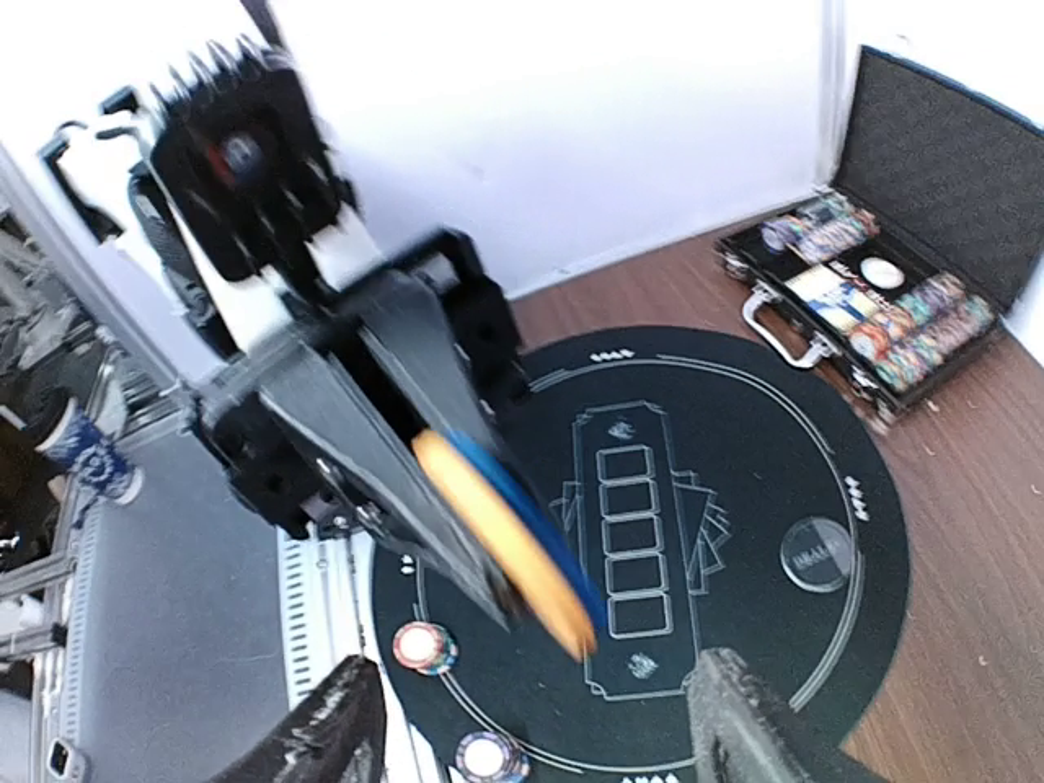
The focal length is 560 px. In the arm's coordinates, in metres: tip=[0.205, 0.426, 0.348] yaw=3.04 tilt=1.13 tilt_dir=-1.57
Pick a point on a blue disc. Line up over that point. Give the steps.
Blue disc: pixel (542, 530)
Going straight down, the gripper lands at: (635, 754)
Error right in the image ≈ 0.004 m
Error up in the image ≈ 0.028 m
Image right, in the arm's axes = (cos(yaw), sin(yaw)) = (cos(3.04), sin(3.04)) = (-0.995, 0.101)
Image up, in the arm's axes = (-sin(yaw), cos(yaw)) = (-0.101, -0.995)
Move = error right × image right + error up × image up = 0.004 × (-0.995, 0.101) + 0.028 × (-0.101, -0.995) = (-0.007, -0.027) m
New position = tip + move = (0.205, 0.426) + (-0.007, -0.027) = (0.198, 0.399) m
Length of the move = √((-0.007)² + (-0.027)²) = 0.028 m
Lined up before the move (within 0.02 m)? 0.028 ≥ 0.02, so no
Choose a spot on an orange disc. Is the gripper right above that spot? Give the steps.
Orange disc: pixel (491, 521)
Going straight down, the gripper lands at: (635, 754)
Error right in the image ≈ -0.004 m
Error up in the image ≈ 0.028 m
Image right, in the arm's axes = (cos(yaw), sin(yaw)) = (cos(3.04), sin(3.04)) = (-0.995, 0.101)
Image up, in the arm's axes = (-sin(yaw), cos(yaw)) = (-0.101, -0.995)
Move = error right × image right + error up × image up = -0.004 × (-0.995, 0.101) + 0.028 × (-0.101, -0.995) = (0.001, -0.028) m
New position = tip + move = (0.205, 0.426) + (0.001, -0.028) = (0.206, 0.398) m
Length of the move = √(0.001² + (-0.028)²) = 0.028 m
Lined up (within 0.02 m)? 0.028 ≥ 0.02, so no
